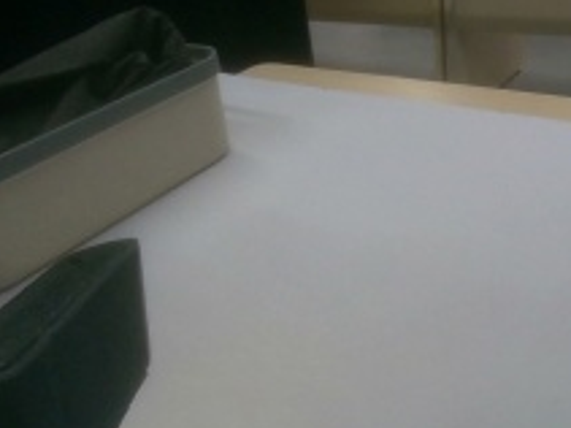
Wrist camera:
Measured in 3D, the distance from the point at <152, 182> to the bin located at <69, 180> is 7.4cm.
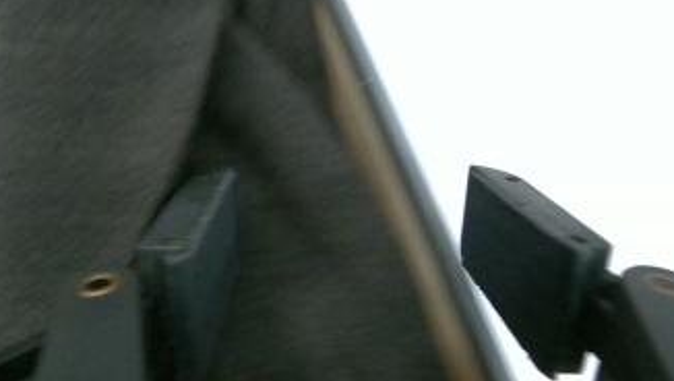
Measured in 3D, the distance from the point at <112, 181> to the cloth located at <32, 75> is 3.3cm.
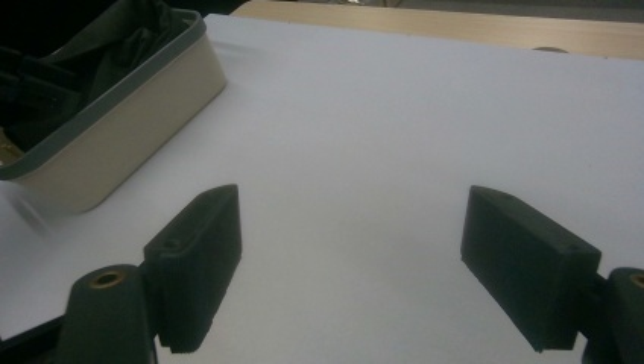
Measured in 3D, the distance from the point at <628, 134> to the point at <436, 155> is 14.6cm.
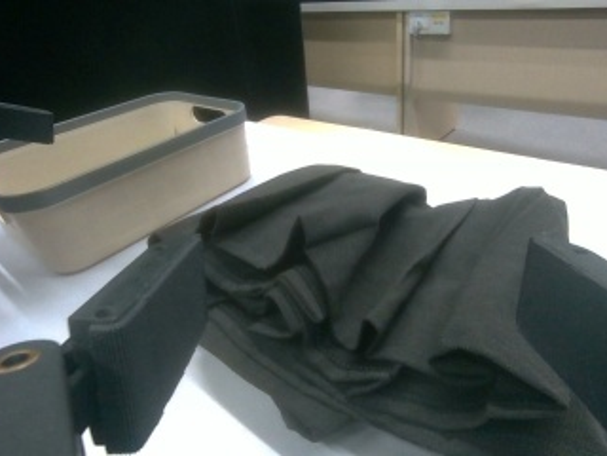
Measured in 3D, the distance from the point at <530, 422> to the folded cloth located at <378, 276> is 12.3cm.
